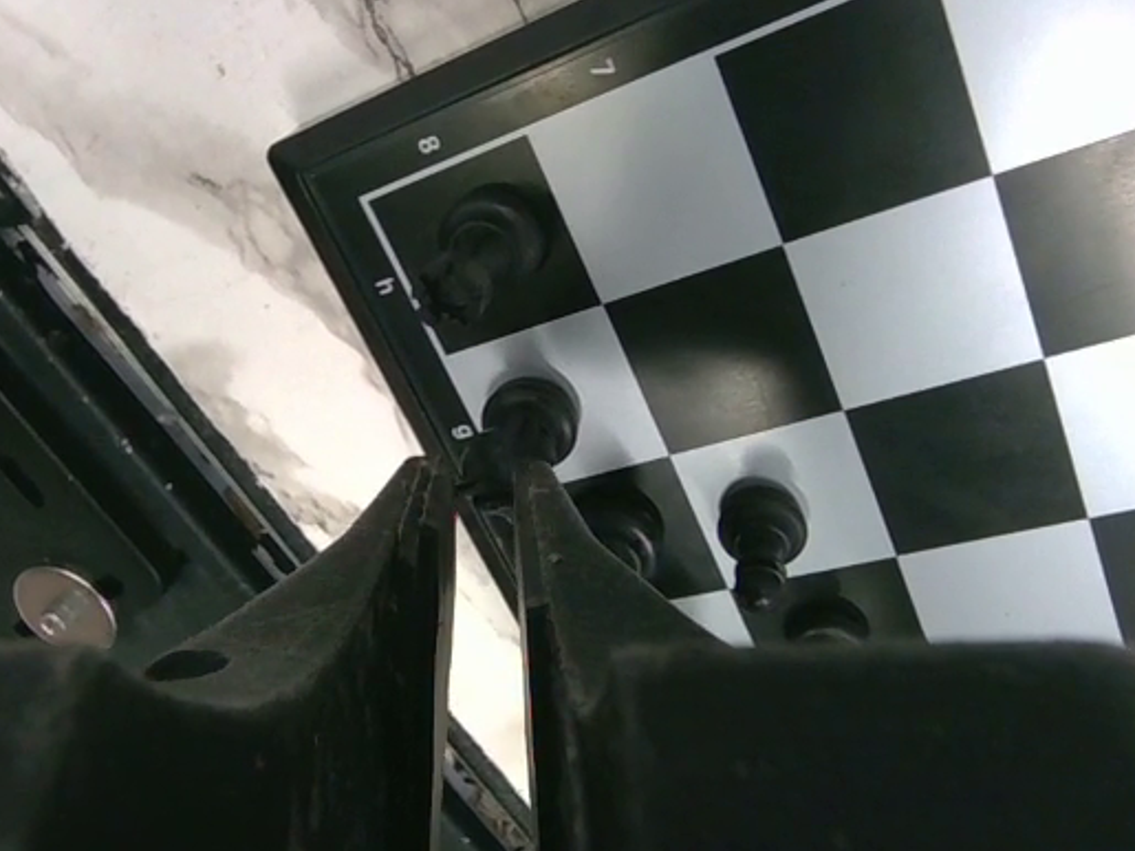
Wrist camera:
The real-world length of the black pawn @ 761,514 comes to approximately two centimetres.
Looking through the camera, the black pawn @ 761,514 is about seventeen centimetres away.
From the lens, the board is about fourteen centimetres away.
